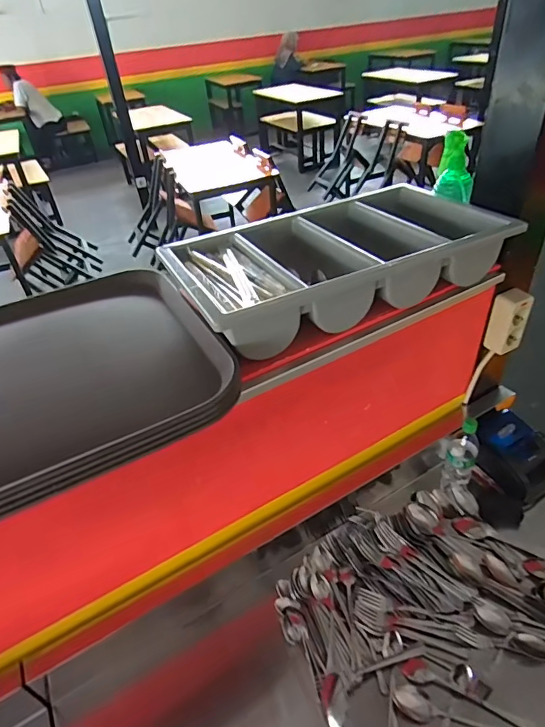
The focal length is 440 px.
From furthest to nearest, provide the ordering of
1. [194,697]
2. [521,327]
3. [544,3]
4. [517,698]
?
[521,327] > [194,697] > [517,698] > [544,3]

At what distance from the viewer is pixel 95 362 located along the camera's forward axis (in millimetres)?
863

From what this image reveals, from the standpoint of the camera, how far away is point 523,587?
2.440ft

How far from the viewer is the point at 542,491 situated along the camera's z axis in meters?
0.842

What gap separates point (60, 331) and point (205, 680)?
657 mm

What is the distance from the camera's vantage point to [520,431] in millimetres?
896

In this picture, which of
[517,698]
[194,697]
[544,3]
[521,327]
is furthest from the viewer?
[521,327]

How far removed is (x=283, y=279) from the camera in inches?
23.75

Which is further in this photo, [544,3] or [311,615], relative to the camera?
[311,615]

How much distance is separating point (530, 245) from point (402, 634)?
2.232ft

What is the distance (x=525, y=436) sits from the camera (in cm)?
86.2

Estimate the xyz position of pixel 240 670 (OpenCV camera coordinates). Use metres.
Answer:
(-0.053, 0.517, 0.746)

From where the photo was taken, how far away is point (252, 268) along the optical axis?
65.1 cm

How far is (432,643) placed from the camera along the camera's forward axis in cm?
68.2

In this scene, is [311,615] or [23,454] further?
[23,454]

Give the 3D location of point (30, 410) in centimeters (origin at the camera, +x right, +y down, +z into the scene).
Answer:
(-43.6, 8.4, 80.0)

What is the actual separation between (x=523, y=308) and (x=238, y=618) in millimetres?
759

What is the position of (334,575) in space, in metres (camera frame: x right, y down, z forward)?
(0.107, 0.364, 0.762)

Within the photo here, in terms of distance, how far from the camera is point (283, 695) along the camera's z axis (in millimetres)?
703

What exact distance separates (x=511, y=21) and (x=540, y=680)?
94.2cm

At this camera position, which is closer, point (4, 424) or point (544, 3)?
point (544, 3)

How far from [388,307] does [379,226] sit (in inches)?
6.93

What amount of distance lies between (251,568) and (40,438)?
46.2 cm
